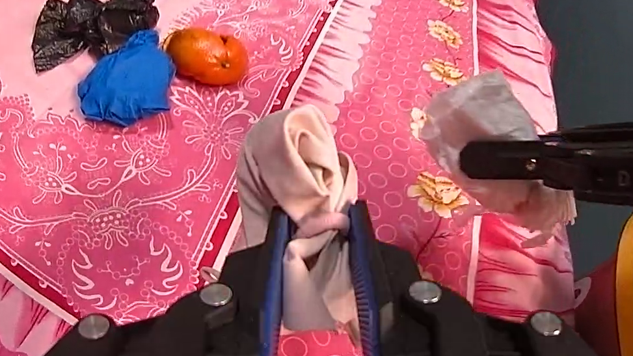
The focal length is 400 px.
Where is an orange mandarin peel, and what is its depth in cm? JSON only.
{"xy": [207, 56], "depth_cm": 31.3}
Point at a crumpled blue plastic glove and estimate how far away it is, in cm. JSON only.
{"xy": [127, 81], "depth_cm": 26.7}
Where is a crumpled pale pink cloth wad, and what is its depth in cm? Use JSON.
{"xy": [300, 158], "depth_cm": 11.6}
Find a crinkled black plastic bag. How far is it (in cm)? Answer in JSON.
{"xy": [92, 21], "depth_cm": 31.1}
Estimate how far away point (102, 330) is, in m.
0.064
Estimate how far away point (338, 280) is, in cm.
11.2
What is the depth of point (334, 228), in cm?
11.5
